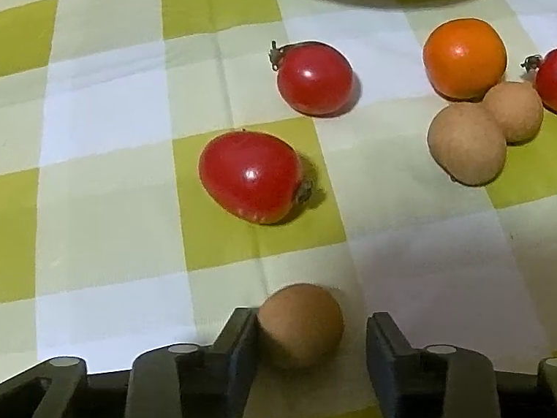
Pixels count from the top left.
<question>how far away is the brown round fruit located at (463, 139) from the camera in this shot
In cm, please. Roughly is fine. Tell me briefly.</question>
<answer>Approximately 19 cm.</answer>
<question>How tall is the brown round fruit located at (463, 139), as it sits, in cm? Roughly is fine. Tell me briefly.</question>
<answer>I'd say 2 cm.</answer>
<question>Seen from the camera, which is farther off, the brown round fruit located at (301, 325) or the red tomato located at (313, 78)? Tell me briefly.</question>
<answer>Farther: the red tomato</answer>
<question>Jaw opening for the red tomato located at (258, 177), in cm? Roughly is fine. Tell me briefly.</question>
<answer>Around 3 cm across.</answer>
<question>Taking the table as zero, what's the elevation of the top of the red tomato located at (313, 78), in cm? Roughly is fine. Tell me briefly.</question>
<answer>It reaches 2 cm.</answer>
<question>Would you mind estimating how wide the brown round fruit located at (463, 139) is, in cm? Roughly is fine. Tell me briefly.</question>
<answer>3 cm or so.</answer>
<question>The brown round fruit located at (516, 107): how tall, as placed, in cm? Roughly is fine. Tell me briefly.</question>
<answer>It's 2 cm tall.</answer>
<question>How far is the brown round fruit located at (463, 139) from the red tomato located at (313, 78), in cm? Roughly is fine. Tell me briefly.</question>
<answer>It comes to 6 cm.</answer>
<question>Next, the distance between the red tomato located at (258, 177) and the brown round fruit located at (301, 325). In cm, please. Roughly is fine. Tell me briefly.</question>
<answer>Roughly 5 cm in a straight line.</answer>
